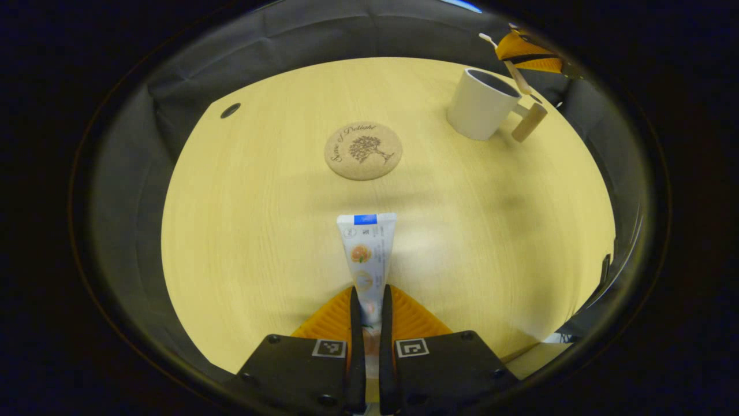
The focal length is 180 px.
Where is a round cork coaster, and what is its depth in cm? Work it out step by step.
Location: (362, 151)
Opposite edges: (324, 150), (402, 150)
Span in pixels = 402 - 324 = 78 px
True span ≈ 8.6 cm
Distance = focal length · true span / span in pixels = 180 · 8.6 / 78 = 19.8 cm
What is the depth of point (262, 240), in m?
0.16
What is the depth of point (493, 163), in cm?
18.8
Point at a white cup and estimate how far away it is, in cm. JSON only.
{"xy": [486, 99], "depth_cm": 13.3}
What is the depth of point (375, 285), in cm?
10.9
